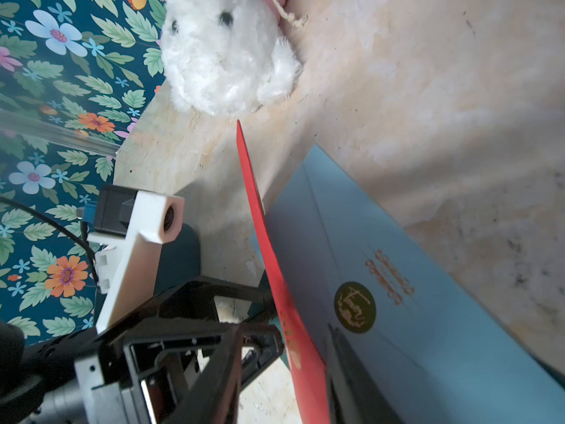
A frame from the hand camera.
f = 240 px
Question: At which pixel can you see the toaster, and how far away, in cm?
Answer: No toaster in this image

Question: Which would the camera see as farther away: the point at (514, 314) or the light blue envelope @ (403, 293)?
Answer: The light blue envelope @ (403, 293)

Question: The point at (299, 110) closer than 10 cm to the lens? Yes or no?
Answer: No

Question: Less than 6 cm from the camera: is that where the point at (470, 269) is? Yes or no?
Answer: No

